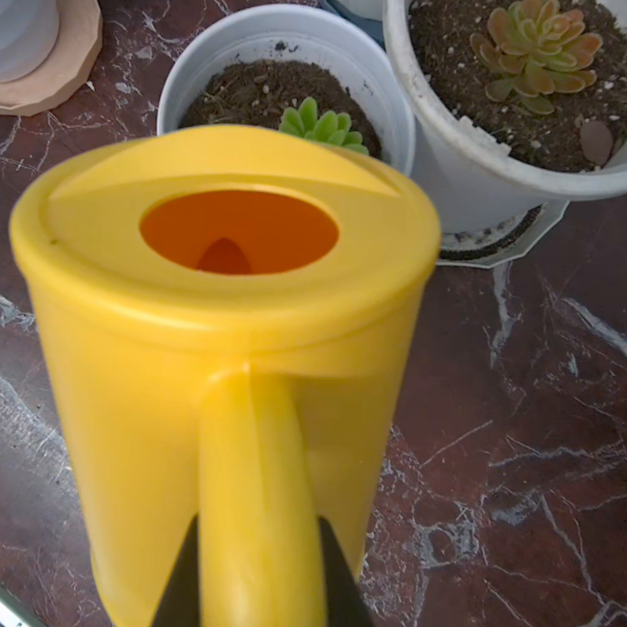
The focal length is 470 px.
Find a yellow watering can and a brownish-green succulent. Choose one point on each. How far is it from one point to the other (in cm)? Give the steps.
Yellow watering can: at (183, 400), depth ≈ 7.7 cm
Brownish-green succulent: at (537, 50), depth ≈ 24.1 cm
Offset in the image plane ≈ 20.2 cm
Depth offset = 24.1 − 7.7 = 16.4 cm
Straight-line distance = √(offset in the image plane² + depth offset²) = √(20.2² + 16.4²) = 26.0 cm
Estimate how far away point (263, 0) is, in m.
0.378
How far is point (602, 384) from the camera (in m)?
0.334
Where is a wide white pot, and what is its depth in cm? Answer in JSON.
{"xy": [266, 32], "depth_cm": 25.9}
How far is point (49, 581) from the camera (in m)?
0.310
